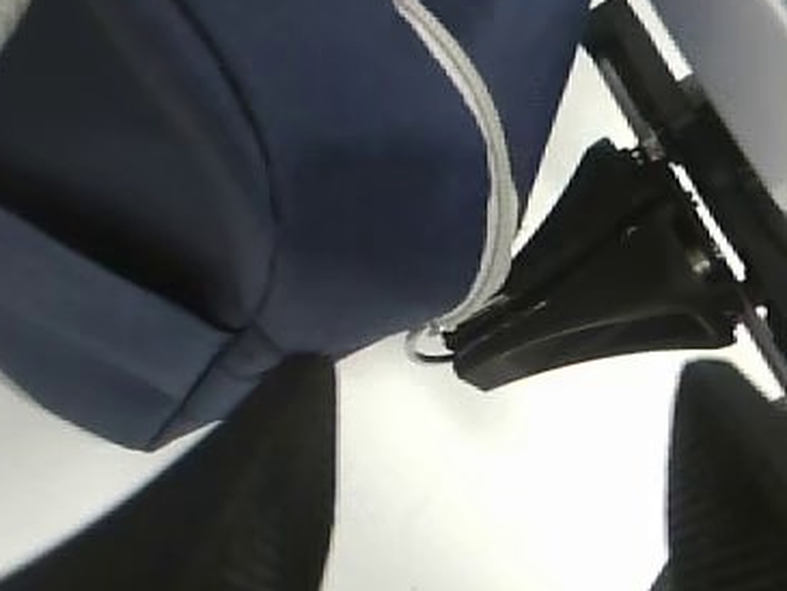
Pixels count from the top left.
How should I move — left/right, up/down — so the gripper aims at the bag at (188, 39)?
Left 1.9 inches, up 1.4 inches.
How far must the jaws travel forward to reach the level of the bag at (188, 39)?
2.1 inches.
